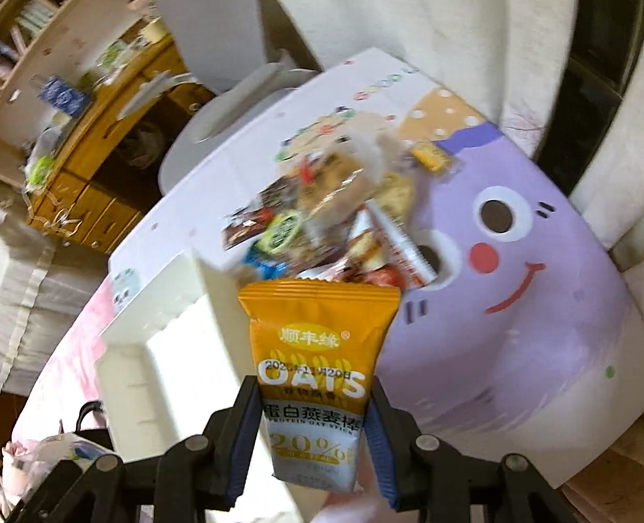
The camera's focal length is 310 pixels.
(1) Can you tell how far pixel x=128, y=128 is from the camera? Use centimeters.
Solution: Approximately 97.2 cm.
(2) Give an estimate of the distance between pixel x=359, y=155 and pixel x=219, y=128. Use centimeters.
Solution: About 34.0 cm apart.
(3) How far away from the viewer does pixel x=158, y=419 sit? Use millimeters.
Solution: 374 mm from the camera.
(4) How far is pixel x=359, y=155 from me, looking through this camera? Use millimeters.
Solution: Somewhere near 295 mm.
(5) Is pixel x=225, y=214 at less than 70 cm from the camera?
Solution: Yes
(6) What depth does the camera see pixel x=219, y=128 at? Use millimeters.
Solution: 512 mm or so.
